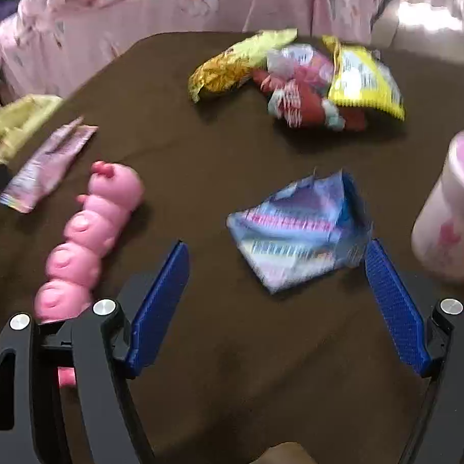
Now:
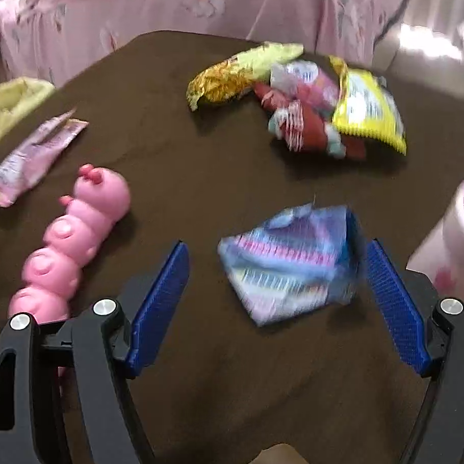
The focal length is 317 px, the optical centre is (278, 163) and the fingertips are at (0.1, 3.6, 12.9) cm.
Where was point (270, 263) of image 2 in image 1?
[278, 233]
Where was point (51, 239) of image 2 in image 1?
[70, 234]
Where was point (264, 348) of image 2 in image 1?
[277, 315]
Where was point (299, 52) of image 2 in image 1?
[292, 36]
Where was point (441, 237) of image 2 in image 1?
[440, 192]
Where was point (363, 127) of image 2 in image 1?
[359, 98]
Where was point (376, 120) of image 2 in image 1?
[371, 90]
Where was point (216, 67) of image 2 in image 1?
[213, 59]
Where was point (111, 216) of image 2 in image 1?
[126, 207]
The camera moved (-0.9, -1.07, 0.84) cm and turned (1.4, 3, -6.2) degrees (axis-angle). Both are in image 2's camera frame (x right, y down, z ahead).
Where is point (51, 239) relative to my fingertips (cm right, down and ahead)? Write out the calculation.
In image 1: (70, 234)
Lens distortion: too large to triangulate
Estimated depth ≈ 13.9 cm
Right of the camera ≈ -12.7 cm
Down from the camera ≈ 4.2 cm
Offset = (right, down, depth) - fingertips = (-12.7, 4.2, 13.9) - (0.1, 3.6, 12.9) = (-12.8, 0.6, 1.0) cm
Between the fingers? no
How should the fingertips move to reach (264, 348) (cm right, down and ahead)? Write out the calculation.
In image 1: (277, 315)
Lens distortion: too large to triangulate
Estimated depth ≈ 13.5 cm
Right of the camera ≈ -0.6 cm
Down from the camera ≈ 9.0 cm
Offset = (right, down, depth) - fingertips = (-0.6, 9.0, 13.5) - (0.1, 3.6, 12.9) = (-0.7, 5.4, 0.6) cm
Between the fingers? no
